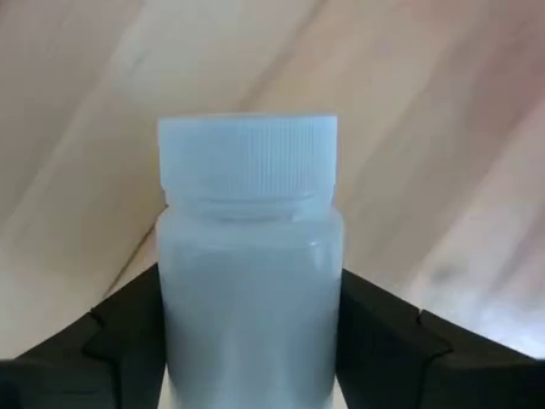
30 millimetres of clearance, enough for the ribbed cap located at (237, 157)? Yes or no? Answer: yes
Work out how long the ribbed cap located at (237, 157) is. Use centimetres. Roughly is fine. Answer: 3 centimetres
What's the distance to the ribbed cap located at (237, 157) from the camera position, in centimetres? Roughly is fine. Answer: 7 centimetres
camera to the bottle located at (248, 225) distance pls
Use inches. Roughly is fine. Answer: 3 inches
